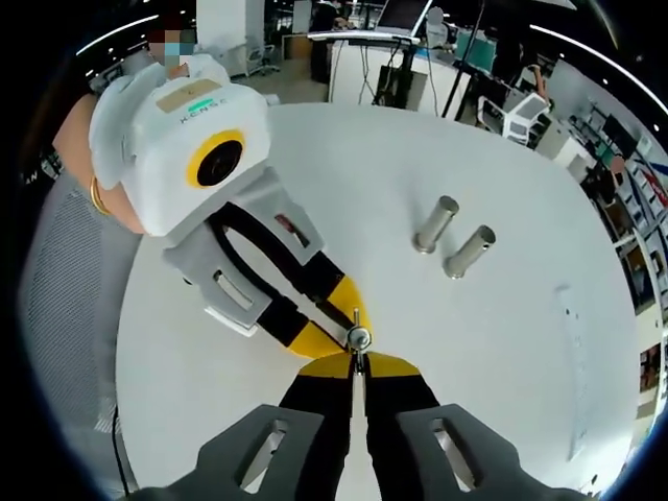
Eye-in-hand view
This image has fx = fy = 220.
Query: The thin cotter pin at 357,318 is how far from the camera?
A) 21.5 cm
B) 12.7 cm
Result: B) 12.7 cm
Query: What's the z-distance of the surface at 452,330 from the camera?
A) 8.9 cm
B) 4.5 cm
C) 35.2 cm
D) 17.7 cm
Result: D) 17.7 cm
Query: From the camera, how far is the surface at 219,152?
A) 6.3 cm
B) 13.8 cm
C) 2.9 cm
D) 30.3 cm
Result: A) 6.3 cm
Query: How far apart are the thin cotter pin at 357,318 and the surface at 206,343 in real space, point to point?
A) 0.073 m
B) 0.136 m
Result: B) 0.136 m
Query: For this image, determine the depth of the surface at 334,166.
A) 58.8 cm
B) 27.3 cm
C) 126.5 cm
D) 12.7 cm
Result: B) 27.3 cm
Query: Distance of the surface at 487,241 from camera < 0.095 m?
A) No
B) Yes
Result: A) No
